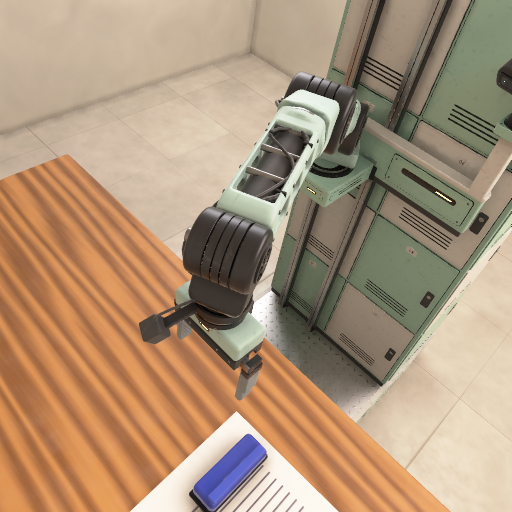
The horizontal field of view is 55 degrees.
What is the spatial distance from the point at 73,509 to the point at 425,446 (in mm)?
1339

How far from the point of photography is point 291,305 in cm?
187.2

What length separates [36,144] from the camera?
2.550 m

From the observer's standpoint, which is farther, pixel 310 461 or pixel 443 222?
pixel 443 222

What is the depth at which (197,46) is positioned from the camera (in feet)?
10.379

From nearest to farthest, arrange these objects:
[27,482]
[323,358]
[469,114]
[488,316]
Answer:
[27,482], [469,114], [323,358], [488,316]

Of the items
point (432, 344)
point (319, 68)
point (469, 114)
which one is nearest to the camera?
point (469, 114)

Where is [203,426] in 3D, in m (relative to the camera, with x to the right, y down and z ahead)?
(-0.101, 0.328, 0.944)

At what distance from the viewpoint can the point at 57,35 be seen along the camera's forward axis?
8.037ft

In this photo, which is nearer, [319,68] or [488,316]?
[488,316]

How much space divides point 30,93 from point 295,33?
1683 mm

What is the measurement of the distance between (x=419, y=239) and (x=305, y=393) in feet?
1.746

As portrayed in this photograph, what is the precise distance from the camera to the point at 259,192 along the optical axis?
0.528 meters

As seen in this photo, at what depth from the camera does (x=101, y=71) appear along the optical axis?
2.761 metres

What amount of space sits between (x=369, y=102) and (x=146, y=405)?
861 mm

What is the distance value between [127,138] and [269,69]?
50.14 inches

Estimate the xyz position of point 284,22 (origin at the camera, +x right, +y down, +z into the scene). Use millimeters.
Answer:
(187, -1532, 3214)

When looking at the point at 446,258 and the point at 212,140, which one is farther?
the point at 212,140

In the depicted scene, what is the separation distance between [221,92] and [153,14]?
60.4cm

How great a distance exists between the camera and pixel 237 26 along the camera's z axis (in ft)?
10.867

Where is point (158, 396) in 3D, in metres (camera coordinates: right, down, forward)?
(-0.193, 0.278, 0.970)

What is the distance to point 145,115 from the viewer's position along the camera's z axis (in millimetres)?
2857

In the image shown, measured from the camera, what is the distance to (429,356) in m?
2.022
